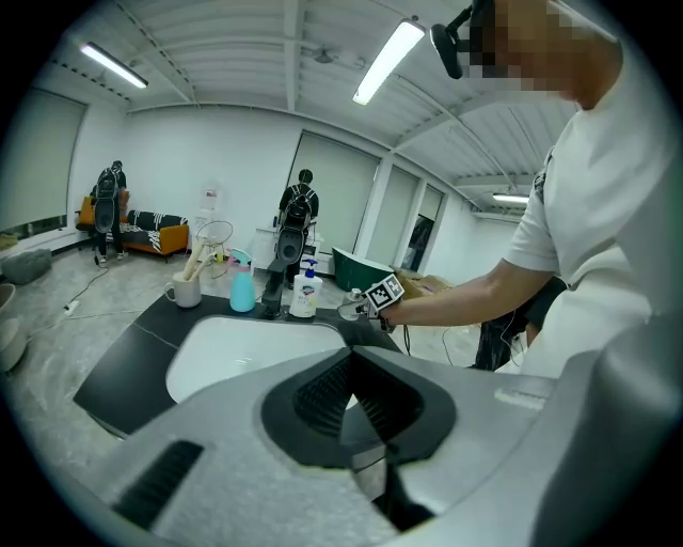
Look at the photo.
Q: Of the spot at pixel (441, 345) and the spot at pixel (290, 334), which has the smaller depth?
A: the spot at pixel (290, 334)
Q: Of the spot at pixel (390, 162) and the spot at pixel (250, 141), which has the smaller depth?
A: the spot at pixel (250, 141)
Q: Of the spot at pixel (353, 196) and the spot at pixel (258, 185), which has the smaller depth?
A: the spot at pixel (258, 185)
Q: Any idea how far the spot at pixel (419, 180) is from the spot at pixel (390, 162)? Answer in m. No need to be exact.
A: 0.9 m
Q: What's the distance to the spot at pixel (419, 180) from the camera position? Answer in m. No need to be exact.
A: 3.2 m
